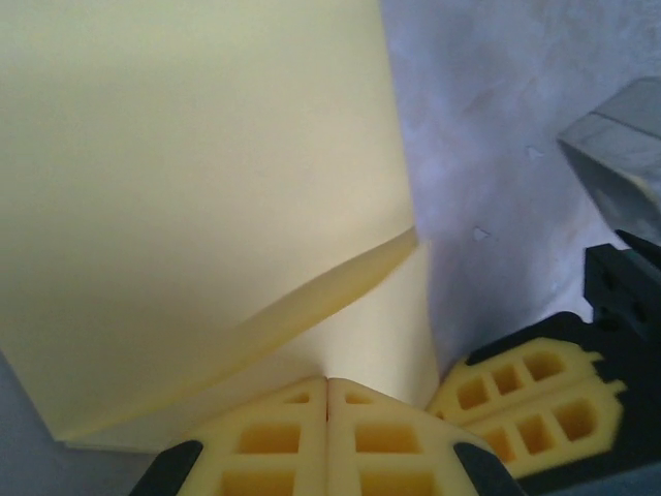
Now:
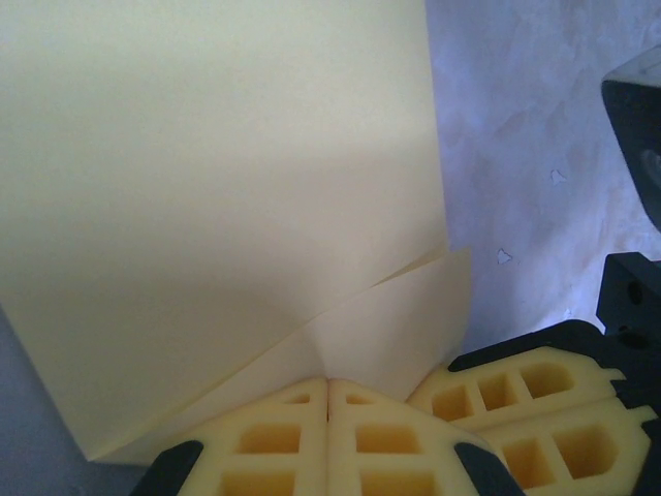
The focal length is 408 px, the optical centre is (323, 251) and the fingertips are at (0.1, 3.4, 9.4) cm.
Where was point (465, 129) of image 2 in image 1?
[429, 111]
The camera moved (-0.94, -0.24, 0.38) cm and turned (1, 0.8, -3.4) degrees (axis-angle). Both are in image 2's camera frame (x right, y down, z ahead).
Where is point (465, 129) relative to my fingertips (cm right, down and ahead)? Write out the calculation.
Match in image 1: (429, 111)
Lens distortion: small
Corrected for the turn = (429, 111) rotated by (-1, -0.8, 3.4) degrees = (430, 126)
Shift in x = 430 − 465 = -35 px
Pixels from centre = 430 − 323 = 107 px
Depth = (focal length × move right − pixels from centre × move ahead) ÷ shift = (408 × (-0.94) − 107 × 0.38) ÷ (-35) = (-383.52 − 40.66) ÷ (-35) = -424.18 ÷ (-35) = 12.1 cm
Right of the camera = (x − centre x) × depth ÷ focal length = (465 − 323) × 12.1 ÷ 408 = 4.2 cm
Down from the camera = (y − centre y) × depth ÷ focal length = (129 − 251) × 12.1 ÷ 408 = -3.6 cm
Offset = (right, down, depth) − fingertips = (4.2, -3.6, 12.1) − (0.1, 3.4, 9.4) = (4.1, -7.0, 2.7) cm
Would closing now pinch that exact spot? no
